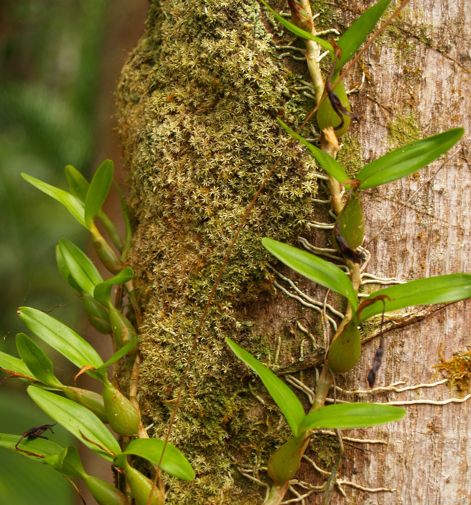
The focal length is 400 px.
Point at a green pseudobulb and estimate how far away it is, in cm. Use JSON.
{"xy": [329, 112], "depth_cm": 16.3}
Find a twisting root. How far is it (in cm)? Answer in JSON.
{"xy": [304, 302], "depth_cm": 16.8}
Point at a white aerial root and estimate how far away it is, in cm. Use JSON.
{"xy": [390, 387], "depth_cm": 15.9}
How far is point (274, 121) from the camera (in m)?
0.17
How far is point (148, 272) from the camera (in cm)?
19.7
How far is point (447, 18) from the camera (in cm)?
17.3
